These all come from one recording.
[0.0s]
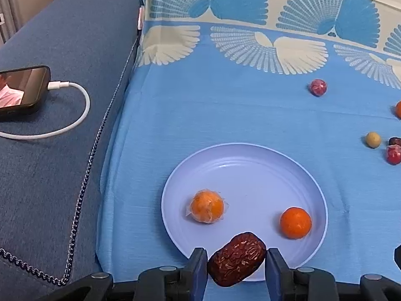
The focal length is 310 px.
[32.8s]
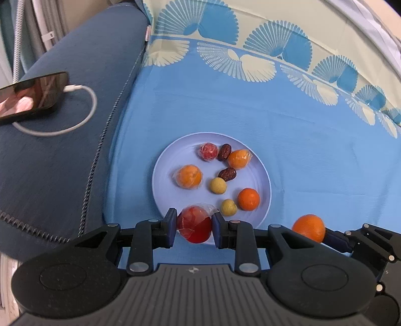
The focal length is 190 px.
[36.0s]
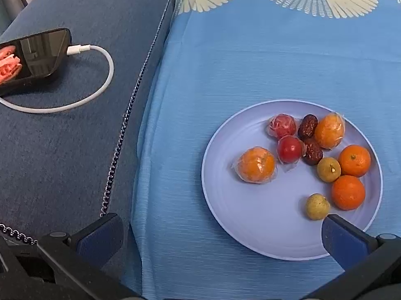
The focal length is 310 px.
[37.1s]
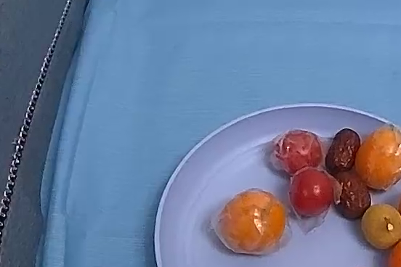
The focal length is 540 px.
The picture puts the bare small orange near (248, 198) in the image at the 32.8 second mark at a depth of 28.0 cm.
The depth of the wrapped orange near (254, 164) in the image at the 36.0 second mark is 30.5 cm.
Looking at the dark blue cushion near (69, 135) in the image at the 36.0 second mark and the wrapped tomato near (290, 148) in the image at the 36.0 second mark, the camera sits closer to the dark blue cushion.
